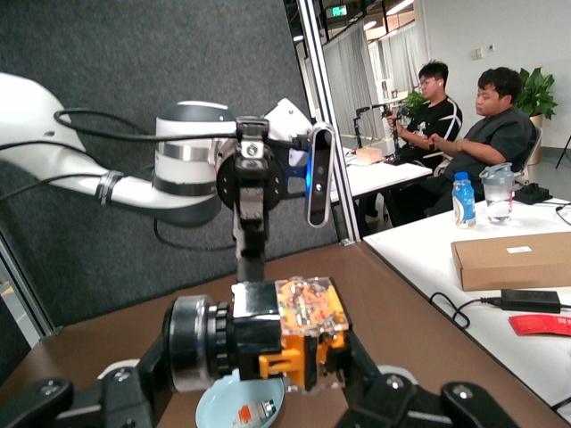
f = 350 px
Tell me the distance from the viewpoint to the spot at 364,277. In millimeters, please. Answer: 1071
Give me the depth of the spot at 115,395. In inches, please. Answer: 4.0
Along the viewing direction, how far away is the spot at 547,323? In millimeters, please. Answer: 712
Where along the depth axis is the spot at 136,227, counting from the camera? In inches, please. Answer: 49.5
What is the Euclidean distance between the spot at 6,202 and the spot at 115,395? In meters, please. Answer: 1.390
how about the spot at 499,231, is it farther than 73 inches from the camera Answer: no
